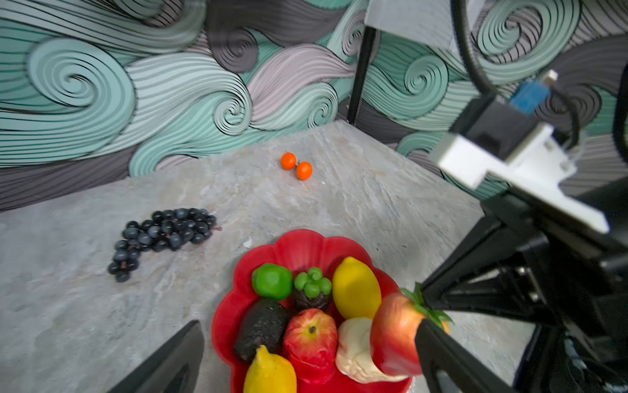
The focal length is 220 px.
[request] Seen from the wrist camera, if the gripper carried a box over to the avocado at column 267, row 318, which way would the gripper move, right or left?
[reply] Left
[request] In the camera image, does the avocado fail to be on the gripper's right?
[reply] Yes
